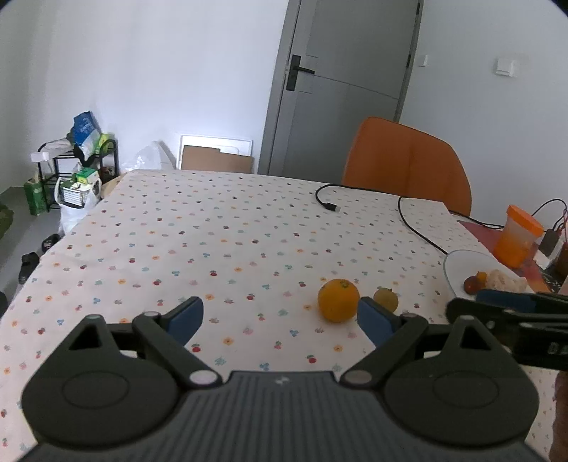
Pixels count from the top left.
> From this vantage point, how far off is the point at (248, 39)? Use metres. Format: JSON
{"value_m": 1.241}
> Is the distance from the camera to the dark red fruit at (470, 284) smaller than the distance from the camera to the point at (473, 84)? Format: JSON
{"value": true}
> which of the point at (138, 144) and the peeled segment at (503, 280) does the camera see from farther away
Format: JSON
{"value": "point at (138, 144)"}
